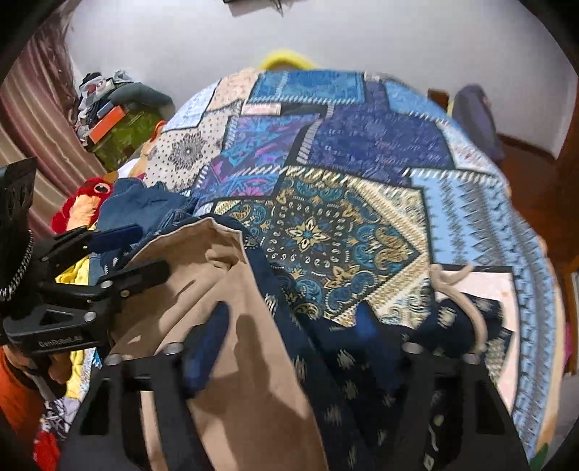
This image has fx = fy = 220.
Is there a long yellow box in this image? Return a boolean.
False
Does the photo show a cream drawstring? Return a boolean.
True
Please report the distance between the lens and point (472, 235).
~6.8 inches.
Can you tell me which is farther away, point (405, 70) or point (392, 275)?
Point (405, 70).
